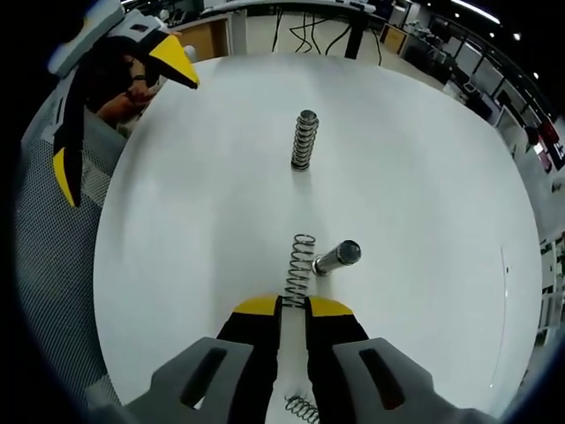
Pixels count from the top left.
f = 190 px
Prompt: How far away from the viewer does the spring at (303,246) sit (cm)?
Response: 13.8

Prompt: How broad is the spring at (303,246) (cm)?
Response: 1.6

